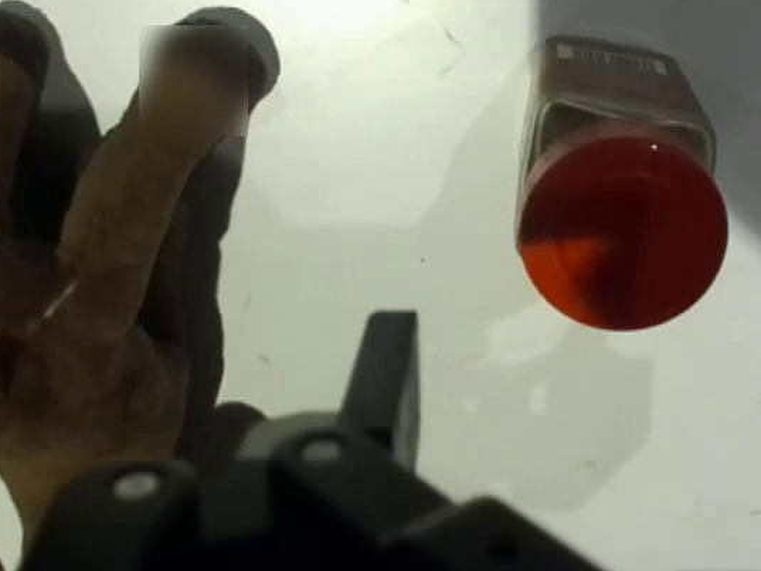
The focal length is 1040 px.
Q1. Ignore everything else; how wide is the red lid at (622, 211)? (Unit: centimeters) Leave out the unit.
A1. 4.3

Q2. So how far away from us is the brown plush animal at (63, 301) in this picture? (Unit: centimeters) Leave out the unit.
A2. 26.5

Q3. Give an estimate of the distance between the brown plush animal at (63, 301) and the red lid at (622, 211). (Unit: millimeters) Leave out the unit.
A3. 148

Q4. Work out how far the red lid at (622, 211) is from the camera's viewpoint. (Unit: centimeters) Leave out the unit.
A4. 21.2

